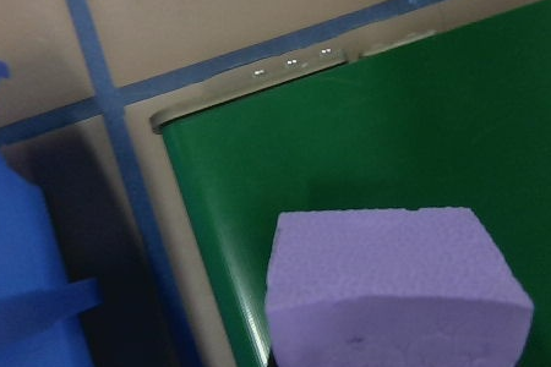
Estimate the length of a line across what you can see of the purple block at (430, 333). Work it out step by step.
Physical span ~ 6.0 cm
Edges: (269, 333), (528, 333)
Span in the image = 528 - 269 = 259 px
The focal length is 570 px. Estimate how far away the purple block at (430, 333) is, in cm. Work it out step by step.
Depth = focal length * physical span / span in the image = 570 * 6.0 / 259 = 13.2 cm
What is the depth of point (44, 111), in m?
0.283
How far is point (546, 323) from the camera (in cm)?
21.7
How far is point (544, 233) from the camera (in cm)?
22.1
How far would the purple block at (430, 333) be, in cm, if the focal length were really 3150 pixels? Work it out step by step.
Depth = focal length * physical span / span in the image = 3150 * 6.0 / 259 = 73.0 cm
